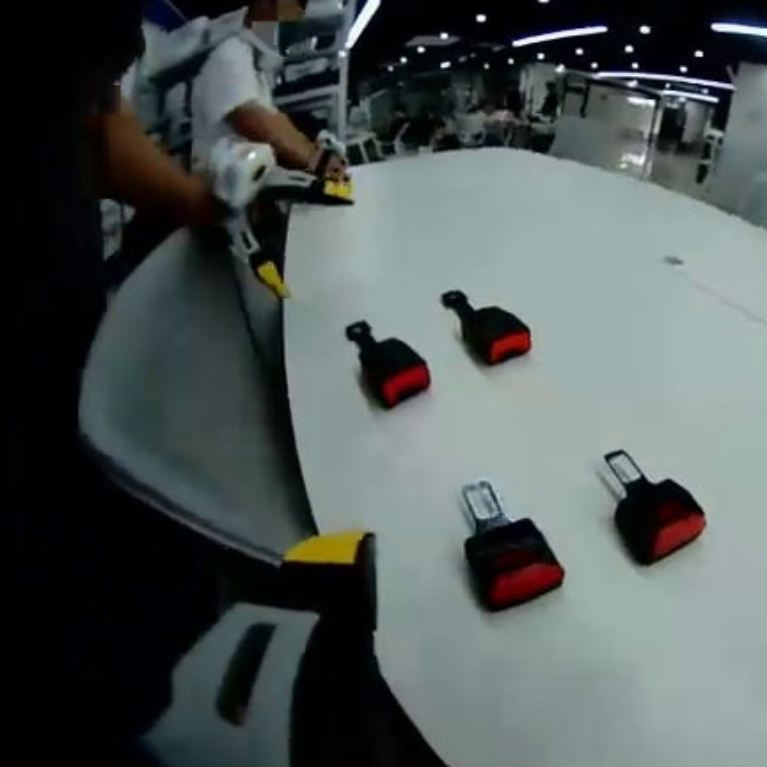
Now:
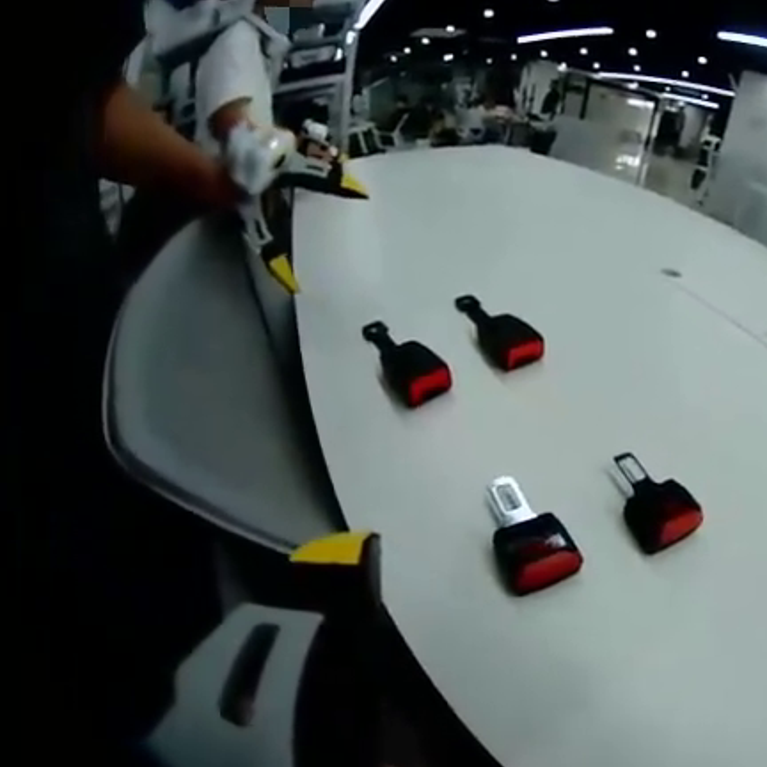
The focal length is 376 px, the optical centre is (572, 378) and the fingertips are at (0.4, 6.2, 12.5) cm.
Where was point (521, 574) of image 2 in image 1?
[495, 587]
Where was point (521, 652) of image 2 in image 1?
[496, 672]
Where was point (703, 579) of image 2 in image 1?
[703, 590]
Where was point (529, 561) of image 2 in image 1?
[505, 573]
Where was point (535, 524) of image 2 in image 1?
[511, 531]
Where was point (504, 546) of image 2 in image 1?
[477, 556]
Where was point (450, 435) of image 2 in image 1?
[427, 435]
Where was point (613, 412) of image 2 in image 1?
[604, 407]
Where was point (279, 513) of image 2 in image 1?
[251, 522]
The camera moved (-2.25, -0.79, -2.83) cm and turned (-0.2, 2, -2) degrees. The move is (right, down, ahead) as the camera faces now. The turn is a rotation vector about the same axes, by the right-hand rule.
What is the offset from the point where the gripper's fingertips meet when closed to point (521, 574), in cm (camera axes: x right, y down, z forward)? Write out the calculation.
In image 1: (495, 587)
Lens distortion: too large to triangulate
Depth by eye: about 21.3 cm
Right of the camera: about -3.2 cm
Down from the camera: about 12.4 cm
From the fingertips = (right, down, depth) - fingertips = (-3.2, 12.4, 21.3) - (0.4, 6.2, 12.5) = (-3.6, 6.2, 8.8) cm
Is that point where the fingertips would close? no
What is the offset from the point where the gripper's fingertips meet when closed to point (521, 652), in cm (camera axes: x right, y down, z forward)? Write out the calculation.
In image 1: (496, 672)
Lens distortion: too large to triangulate
Depth by eye: about 18.8 cm
Right of the camera: about -3.2 cm
Down from the camera: about 17.2 cm
From the fingertips = (right, down, depth) - fingertips = (-3.2, 17.2, 18.8) - (0.4, 6.2, 12.5) = (-3.6, 11.0, 6.3) cm
Is that point where the fingertips would close? no
